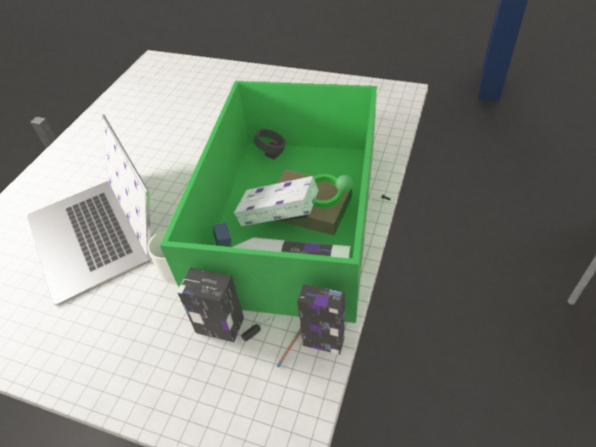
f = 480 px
Which of these is closer to the viewer: the laptop located at (95, 228) or the screwdriver located at (252, 331)? Tell me briefly. -> That's the screwdriver.
Which of these is closer to the viewer: the box located at (322, 318) or the ball located at (344, 183)? Tell me briefly. -> That's the box.
Which of these is closer to the viewer: the spot at (256, 373) or the spot at (364, 343)? Tell me briefly. -> That's the spot at (256, 373).
Which of these is closer to the viewer: the spot at (509, 233) or the spot at (309, 321)? Tell me briefly. -> That's the spot at (309, 321).
Which of these is closer to the viewer: the spot at (88, 285) or the spot at (249, 276)? Tell me briefly. -> That's the spot at (249, 276).
What depth would a depth sensor at the camera report for the spot at (349, 346) (millimeters)? Tell me briefly. -> The spot at (349, 346) sits about 1044 mm away.
Please give distance of the screwdriver located at (252, 331) from the box located at (322, 318). Answer in millimeters. Tell me briefly. -> 199 mm or so.
Measure how far the ball located at (344, 183) and the spot at (349, 346) are from each other. Answer in millimeters. Tell me briefly. -> roughly 387 mm
